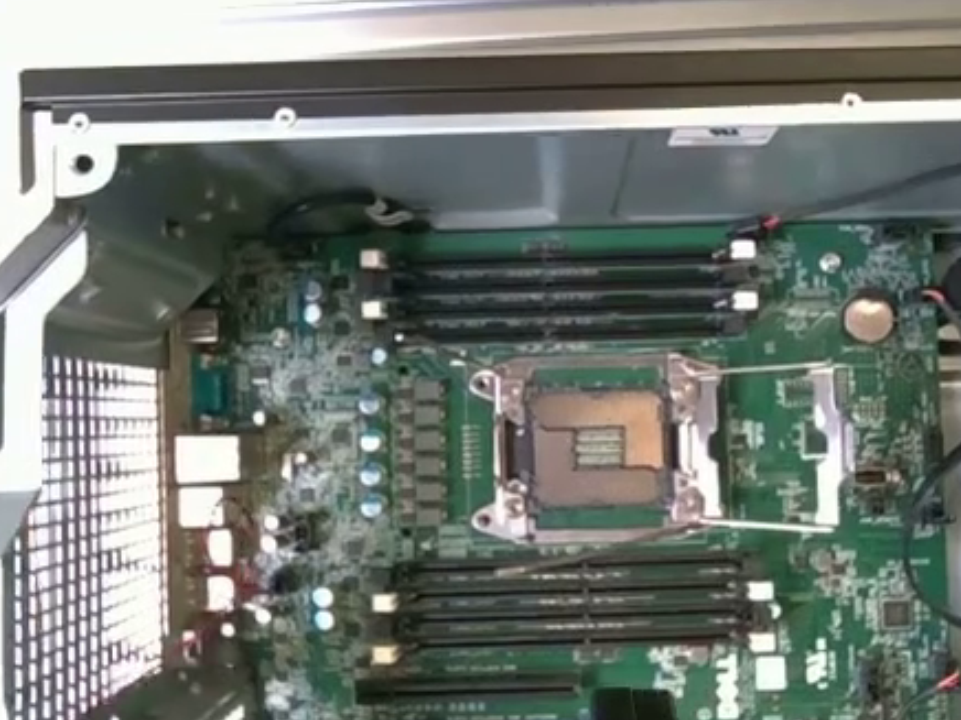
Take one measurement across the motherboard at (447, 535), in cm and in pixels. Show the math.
Real size ≈ 28.5 cm
Endpoints: (192, 547), (897, 516)
Apparent size = sqrt((897 - 192)^2 + (547 - 516)^2) = 706 px
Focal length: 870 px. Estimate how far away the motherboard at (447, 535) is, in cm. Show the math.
Depth = focal length * real size / apparent size = 870 * 28.5 / 706 = 35.1 cm
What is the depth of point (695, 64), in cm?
21.0
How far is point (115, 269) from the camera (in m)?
0.248
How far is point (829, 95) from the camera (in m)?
0.212
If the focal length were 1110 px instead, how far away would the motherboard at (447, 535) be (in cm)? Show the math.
Depth = focal length * real size / apparent size = 1110 * 28.5 / 706 = 44.8 cm
